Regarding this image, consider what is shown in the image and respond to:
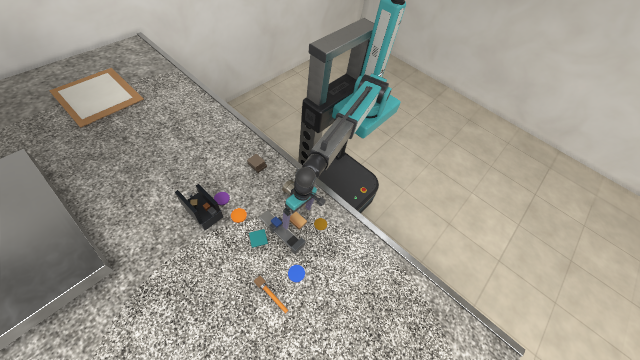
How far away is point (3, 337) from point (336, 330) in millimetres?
1039

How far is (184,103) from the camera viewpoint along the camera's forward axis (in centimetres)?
163.2

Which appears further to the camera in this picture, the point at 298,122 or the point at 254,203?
the point at 298,122

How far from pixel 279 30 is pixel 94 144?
2101 mm

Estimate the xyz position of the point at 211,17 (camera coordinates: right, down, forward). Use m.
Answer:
(-0.852, -1.277, 2.277)

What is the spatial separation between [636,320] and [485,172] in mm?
1480

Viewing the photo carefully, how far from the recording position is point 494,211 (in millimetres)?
2546

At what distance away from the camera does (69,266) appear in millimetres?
1001

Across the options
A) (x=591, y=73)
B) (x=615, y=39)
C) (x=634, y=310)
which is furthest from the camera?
(x=591, y=73)

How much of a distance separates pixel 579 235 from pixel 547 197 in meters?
0.393

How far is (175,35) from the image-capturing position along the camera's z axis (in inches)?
84.82

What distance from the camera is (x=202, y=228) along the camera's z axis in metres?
1.225

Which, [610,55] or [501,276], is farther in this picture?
[610,55]

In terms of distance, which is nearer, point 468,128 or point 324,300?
point 324,300

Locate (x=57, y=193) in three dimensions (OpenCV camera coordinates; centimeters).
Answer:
(-107.5, 5.5, 118.7)

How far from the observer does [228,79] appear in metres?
2.790

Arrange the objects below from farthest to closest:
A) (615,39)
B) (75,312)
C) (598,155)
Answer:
(598,155), (615,39), (75,312)

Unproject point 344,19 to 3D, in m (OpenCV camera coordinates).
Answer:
(0.302, -1.979, 3.574)

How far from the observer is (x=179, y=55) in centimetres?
227.3

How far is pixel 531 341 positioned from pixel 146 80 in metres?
2.985

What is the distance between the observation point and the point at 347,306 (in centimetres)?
111.0

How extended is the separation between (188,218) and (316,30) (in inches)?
111.68

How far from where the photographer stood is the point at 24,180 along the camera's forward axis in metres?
1.165
